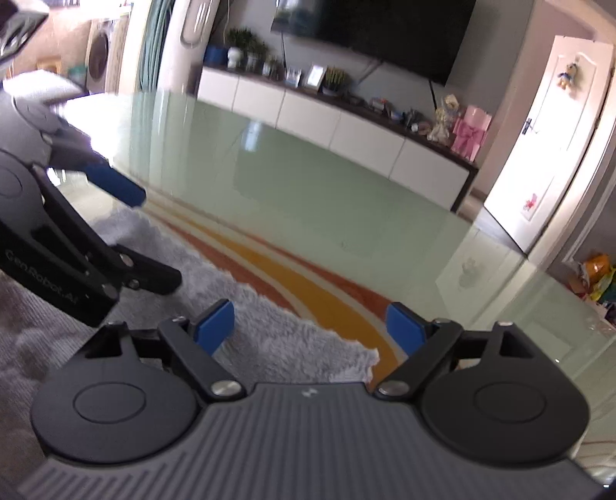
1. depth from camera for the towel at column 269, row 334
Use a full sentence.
From where the picture was taken, the towel at column 269, row 334 is about 15.4 centimeters away.
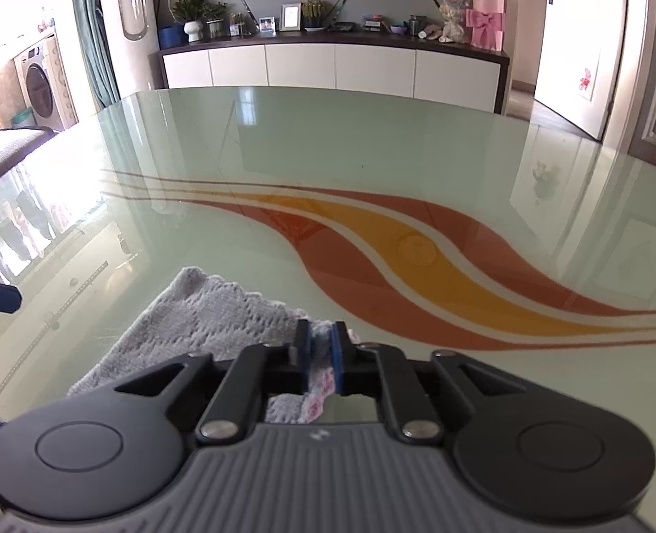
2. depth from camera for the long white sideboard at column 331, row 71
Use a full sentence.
From where the picture was taken, the long white sideboard at column 331, row 71 is about 145.1 centimeters away.
